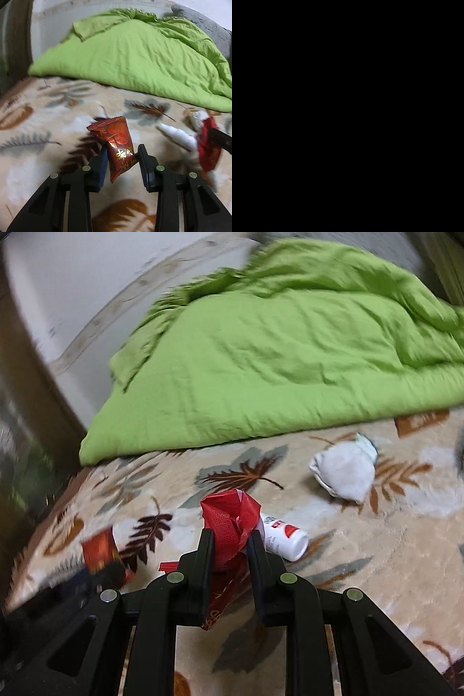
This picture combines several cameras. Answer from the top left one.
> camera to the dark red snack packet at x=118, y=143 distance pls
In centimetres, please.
I'd estimate 10.8 centimetres.
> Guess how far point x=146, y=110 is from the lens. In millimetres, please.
Roughly 298 millimetres.
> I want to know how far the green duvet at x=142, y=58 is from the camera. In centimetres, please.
Its depth is about 37.5 centimetres.
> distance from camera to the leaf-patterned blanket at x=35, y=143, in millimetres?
Approximately 177 millimetres.
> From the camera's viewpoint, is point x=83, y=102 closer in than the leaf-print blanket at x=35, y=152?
No.
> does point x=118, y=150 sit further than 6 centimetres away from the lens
Yes.
